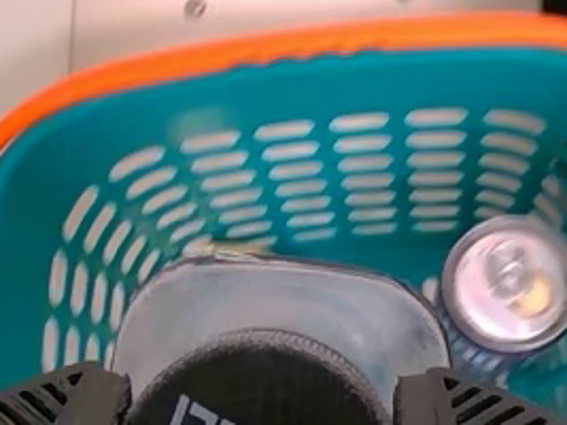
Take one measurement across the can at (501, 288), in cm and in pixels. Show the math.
True size ≈ 5.4 cm
Opposite edges: (463, 236), (545, 347)
Size in the image = √((545 − 463)² + (347 − 236)²) = 138 px
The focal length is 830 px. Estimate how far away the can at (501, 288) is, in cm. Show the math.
Distance from the camera = focal length × true size ÷ size in the image = 830 × 5.4 ÷ 138 = 32.5 cm
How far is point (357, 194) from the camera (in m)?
0.428
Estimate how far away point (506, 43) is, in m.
0.318
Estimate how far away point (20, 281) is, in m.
0.321
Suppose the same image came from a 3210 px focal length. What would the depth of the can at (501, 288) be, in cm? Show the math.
Distance from the camera = focal length × true size ÷ size in the image = 3210 × 5.4 ÷ 138 = 125.6 cm
